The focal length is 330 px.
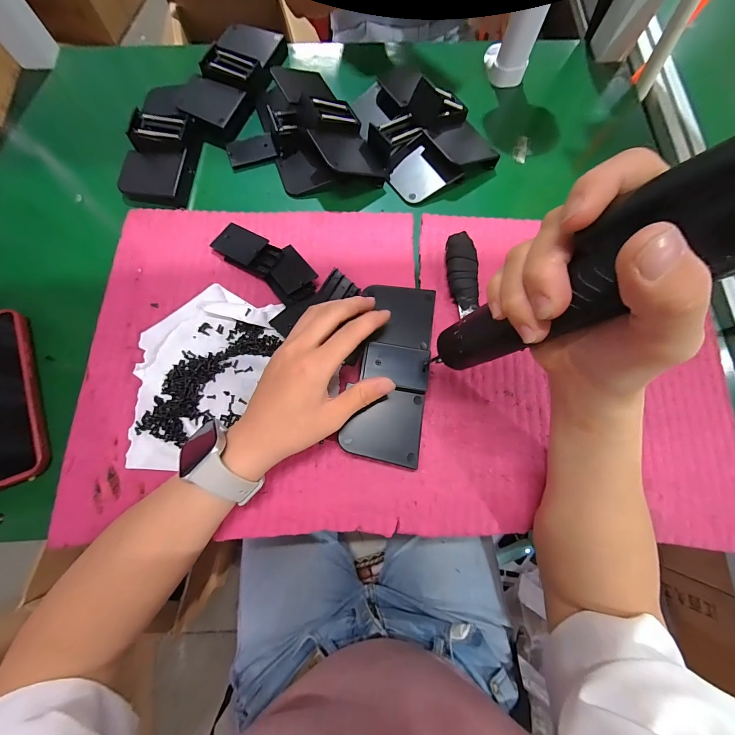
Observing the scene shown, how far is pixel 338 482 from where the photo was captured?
0.290 metres

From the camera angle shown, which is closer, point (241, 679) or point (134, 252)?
point (134, 252)

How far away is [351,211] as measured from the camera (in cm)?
36.5

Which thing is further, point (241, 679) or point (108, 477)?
point (241, 679)

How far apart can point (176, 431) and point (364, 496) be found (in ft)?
0.583

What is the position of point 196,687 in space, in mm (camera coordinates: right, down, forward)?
(-476, 891, 917)

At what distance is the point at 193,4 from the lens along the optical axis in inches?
32.08

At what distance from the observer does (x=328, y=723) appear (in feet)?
0.745

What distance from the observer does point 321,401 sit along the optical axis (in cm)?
24.8

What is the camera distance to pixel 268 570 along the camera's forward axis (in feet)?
1.558

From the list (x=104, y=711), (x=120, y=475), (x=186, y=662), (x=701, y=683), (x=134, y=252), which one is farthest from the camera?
(x=186, y=662)

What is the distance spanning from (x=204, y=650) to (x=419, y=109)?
134.5 centimetres

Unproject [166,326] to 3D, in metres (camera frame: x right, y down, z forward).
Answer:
(-0.196, -0.040, 0.320)

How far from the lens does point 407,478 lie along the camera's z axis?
0.290 metres

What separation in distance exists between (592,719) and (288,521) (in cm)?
22.9

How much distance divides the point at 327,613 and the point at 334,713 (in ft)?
0.753

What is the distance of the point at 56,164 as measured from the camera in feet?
1.408

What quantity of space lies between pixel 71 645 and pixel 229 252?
0.331 metres

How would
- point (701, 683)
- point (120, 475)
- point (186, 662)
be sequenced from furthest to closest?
point (186, 662) → point (120, 475) → point (701, 683)

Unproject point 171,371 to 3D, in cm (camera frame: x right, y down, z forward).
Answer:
(-18.4, 0.4, 30.8)

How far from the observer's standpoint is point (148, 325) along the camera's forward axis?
32.6 centimetres

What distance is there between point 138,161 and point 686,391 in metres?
0.623
